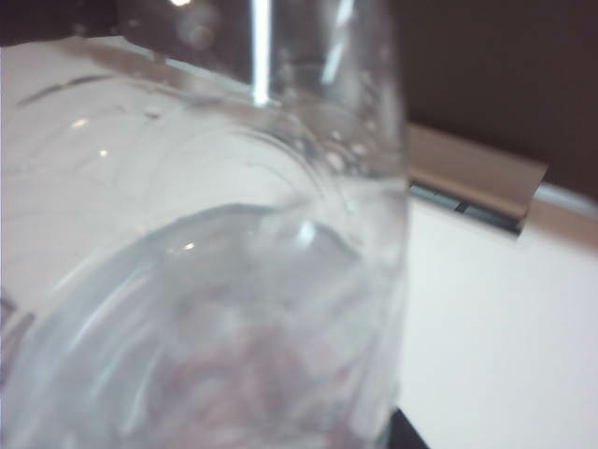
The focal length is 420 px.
**Question:** For my depth test, please say which of the point at (488,249) and the point at (419,410) is the farther object.
**Answer:** point at (488,249)

**Question:** How far off is the point at (580,279) from the point at (519,221) (centimetres)? Just the number.
**Answer:** 10.5

**Question:** I wonder if the point at (458,292) is further away from the camera than the point at (479,219).
**Answer:** No.

